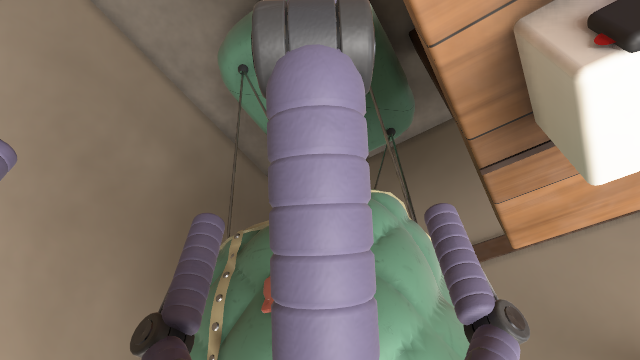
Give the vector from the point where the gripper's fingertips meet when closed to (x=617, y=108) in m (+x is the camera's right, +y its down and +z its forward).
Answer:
(0.214, -0.046, 0.117)

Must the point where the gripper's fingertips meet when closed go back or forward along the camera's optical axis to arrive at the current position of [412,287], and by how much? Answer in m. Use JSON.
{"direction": "forward", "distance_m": 0.201}

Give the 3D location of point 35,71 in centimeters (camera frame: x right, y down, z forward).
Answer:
(-60.6, -23.1, 73.9)

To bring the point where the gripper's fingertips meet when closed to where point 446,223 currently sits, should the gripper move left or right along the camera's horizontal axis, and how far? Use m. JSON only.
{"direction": "right", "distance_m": 0.050}

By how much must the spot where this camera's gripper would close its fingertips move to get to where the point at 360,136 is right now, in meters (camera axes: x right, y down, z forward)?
(0.005, 0.000, -0.089)

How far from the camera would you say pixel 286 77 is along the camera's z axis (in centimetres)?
4.3

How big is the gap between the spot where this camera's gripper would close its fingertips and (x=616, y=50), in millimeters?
231

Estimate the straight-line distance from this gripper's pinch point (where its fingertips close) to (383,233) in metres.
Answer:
0.26

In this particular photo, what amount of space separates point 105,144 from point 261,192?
60.7cm

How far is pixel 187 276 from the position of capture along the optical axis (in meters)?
0.12

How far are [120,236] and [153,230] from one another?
0.286 ft

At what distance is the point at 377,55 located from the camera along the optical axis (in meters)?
0.89

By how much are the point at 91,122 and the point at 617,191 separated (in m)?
1.00

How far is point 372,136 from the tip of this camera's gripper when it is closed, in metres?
0.95

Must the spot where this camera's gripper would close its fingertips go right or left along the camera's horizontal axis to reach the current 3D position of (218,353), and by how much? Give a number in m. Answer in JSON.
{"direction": "left", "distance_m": 0.108}

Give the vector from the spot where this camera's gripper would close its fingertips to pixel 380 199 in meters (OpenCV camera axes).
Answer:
(0.073, 0.030, 0.292)

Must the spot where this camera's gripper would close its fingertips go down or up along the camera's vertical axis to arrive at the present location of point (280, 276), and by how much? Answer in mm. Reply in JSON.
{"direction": "down", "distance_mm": 17}

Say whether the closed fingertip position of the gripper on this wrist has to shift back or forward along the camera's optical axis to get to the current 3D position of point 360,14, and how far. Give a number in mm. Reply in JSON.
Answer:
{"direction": "back", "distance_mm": 88}

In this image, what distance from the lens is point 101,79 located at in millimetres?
885

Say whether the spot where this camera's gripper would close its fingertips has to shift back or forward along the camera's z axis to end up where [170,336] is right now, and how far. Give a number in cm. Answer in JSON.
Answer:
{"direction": "back", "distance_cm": 1.9}
